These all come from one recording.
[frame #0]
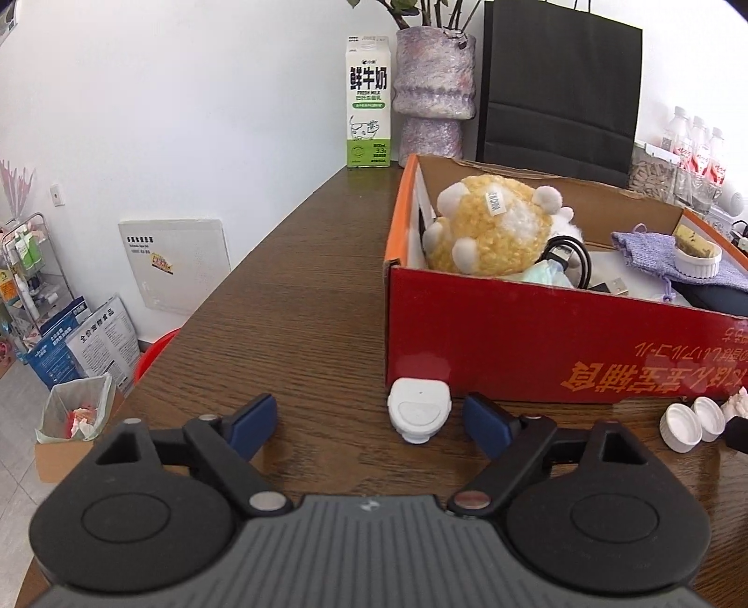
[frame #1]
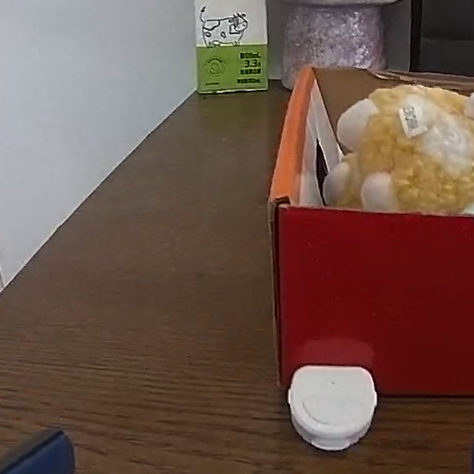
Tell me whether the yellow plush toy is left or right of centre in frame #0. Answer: right
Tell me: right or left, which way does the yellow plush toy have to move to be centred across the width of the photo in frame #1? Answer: left
